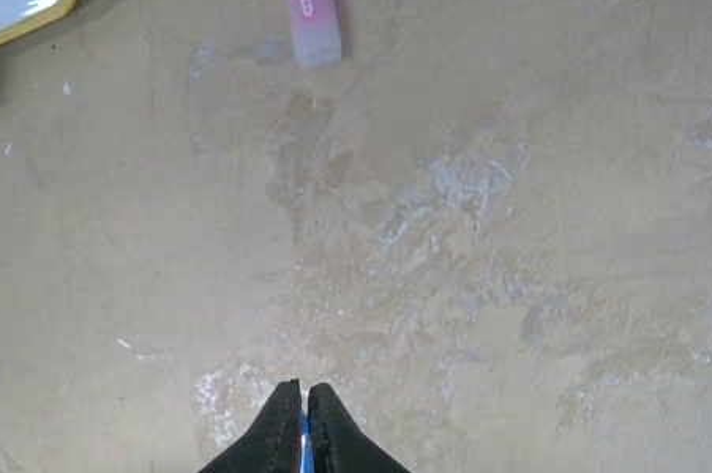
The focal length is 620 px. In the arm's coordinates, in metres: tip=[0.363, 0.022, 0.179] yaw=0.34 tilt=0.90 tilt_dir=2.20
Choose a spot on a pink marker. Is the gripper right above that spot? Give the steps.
Pink marker: at (313, 52)
Spot straight below the gripper: (413, 334)
Error right in the picture ≈ -0.046 m
Error up in the picture ≈ 0.137 m
Picture right, in the arm's axes = (cos(yaw), sin(yaw)) = (cos(0.34), sin(0.34)) = (0.943, 0.333)
Picture up, in the arm's axes = (-sin(yaw), cos(yaw)) = (-0.333, 0.943)
Move = error right × picture right + error up × picture up = -0.046 × (0.943, 0.333) + 0.137 × (-0.333, 0.943) = (-0.089, 0.114) m
New position = tip + move = (0.363, 0.022) + (-0.089, 0.114) = (0.274, 0.136) m
Length of the move = √((-0.089)² + 0.114²) = 0.145 m
Lined up (within 0.02 m)? 0.145 ≥ 0.02, so no
